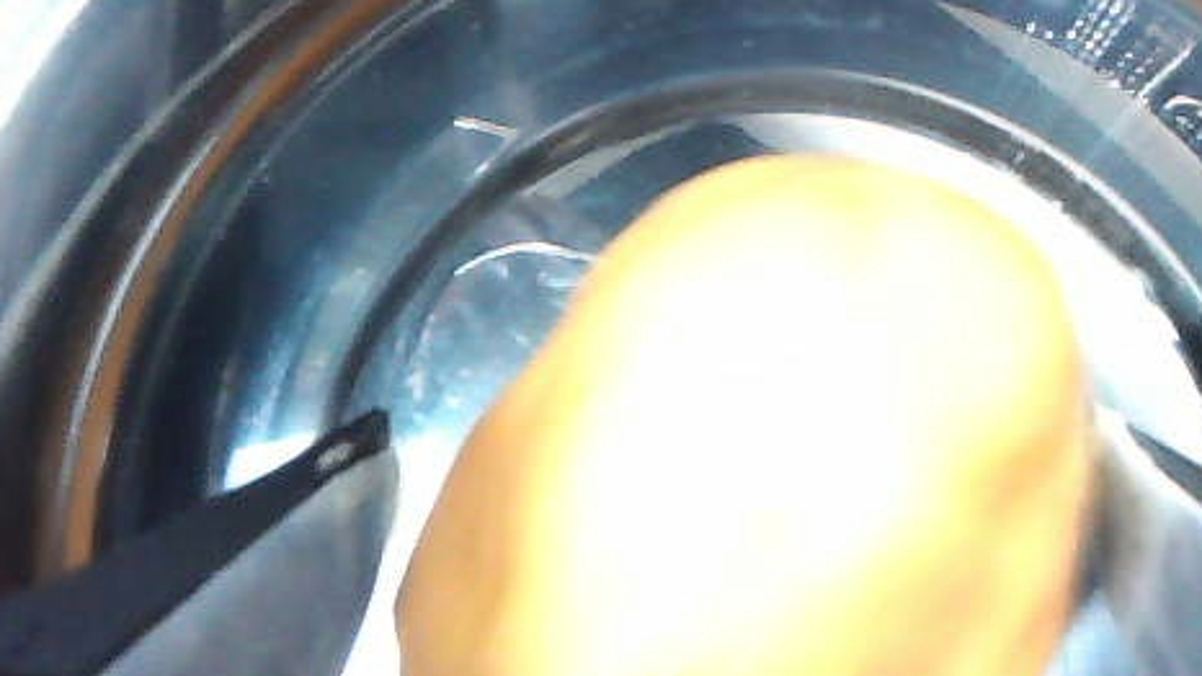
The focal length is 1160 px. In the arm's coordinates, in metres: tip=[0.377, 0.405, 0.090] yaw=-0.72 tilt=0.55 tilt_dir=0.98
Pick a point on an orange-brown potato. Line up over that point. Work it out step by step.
Orange-brown potato: at (769, 501)
Going straight down, the gripper lands at: (741, 440)
Offset right in the picture ≈ 0.005 m
Offset up in the picture ≈ -0.004 m
Picture right, in the arm's axes = (cos(yaw), sin(yaw)) = (cos(-0.72), sin(-0.72)) = (0.752, -0.659)
Picture up, in the arm's axes = (-sin(yaw), cos(yaw)) = (0.659, 0.752)
Move = offset right × picture right + offset up × picture up = 0.005 × (0.752, -0.659) + (-0.004) × (0.659, 0.752) = (0.001, -0.006) m
New position = tip + move = (0.377, 0.405) + (0.001, -0.006) = (0.378, 0.399) m
Distance to move = √(0.001² + (-0.006)²) = 0.006 m
Lined up already (within 0.02 m)? 0.006 < 0.02, so yes
